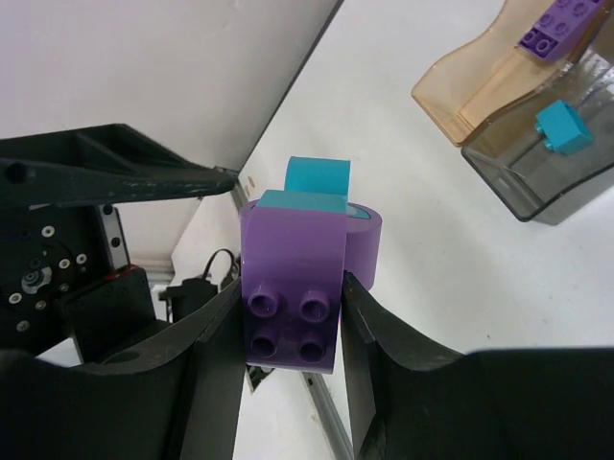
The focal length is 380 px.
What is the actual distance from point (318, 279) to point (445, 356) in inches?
2.16

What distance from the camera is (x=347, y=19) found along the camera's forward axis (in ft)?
1.685

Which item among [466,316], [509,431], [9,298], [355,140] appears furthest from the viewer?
[355,140]

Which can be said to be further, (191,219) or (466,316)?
(191,219)

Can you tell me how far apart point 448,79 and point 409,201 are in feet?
0.420

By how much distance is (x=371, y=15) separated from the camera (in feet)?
1.579

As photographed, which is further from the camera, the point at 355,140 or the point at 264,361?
the point at 355,140

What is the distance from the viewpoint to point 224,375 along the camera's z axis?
95 millimetres

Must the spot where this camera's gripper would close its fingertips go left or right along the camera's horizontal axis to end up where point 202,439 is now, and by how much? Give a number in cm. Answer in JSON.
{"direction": "left", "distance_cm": 1.7}

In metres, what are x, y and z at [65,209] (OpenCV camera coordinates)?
(-0.124, -0.012, 0.192)

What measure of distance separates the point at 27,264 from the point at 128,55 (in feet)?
1.557

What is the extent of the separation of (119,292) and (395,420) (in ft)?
0.656

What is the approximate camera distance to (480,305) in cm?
34.1

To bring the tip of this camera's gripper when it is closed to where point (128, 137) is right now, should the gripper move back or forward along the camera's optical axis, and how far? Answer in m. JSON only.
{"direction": "forward", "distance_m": 0.042}

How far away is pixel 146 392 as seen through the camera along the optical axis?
0.052 meters

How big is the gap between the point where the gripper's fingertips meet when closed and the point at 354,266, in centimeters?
2.4

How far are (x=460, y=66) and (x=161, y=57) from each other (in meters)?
0.441

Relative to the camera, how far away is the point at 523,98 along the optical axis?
0.282 meters

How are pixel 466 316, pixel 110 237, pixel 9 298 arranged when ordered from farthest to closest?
1. pixel 466 316
2. pixel 110 237
3. pixel 9 298

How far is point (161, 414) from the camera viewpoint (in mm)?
58

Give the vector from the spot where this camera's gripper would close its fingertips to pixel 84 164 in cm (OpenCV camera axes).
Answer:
(-10.1, -5.2, 3.0)

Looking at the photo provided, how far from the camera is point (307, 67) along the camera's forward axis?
1.880ft

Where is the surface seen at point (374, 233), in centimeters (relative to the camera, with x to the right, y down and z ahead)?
(2.7, 0.0, 15.6)

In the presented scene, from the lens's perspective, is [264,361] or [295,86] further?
[295,86]

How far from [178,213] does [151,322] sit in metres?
0.610

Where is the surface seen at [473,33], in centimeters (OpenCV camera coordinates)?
(16.3, -19.8, 37.2)

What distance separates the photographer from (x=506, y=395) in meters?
0.032
